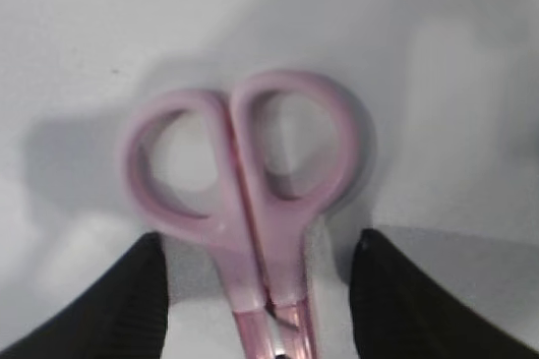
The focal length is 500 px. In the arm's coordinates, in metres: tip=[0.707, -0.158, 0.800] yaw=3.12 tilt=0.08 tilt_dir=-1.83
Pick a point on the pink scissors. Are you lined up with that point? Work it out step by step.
Pink scissors: pixel (245, 170)
Spot straight below the gripper: (256, 245)
Gap right in the picture ≈ -0.002 m
Gap up in the picture ≈ 0.020 m
Picture right, in the arm's axes = (cos(yaw), sin(yaw)) = (cos(3.12), sin(3.12)) = (-1.000, 0.022)
Picture up, in the arm's axes = (-sin(yaw), cos(yaw)) = (-0.022, -1.000)
Move = gap right · picture right + gap up · picture up = -0.002 · (-1.000, 0.022) + 0.020 · (-0.022, -1.000) = (0.002, -0.020) m
Goal = tip + move = (0.707, -0.158) + (0.002, -0.020) = (0.709, -0.178) m
Distance to move = √(0.002² + (-0.020)²) = 0.02010 m
Lined up (within 0.02 m)? 0.02010 ≥ 0.02, so no
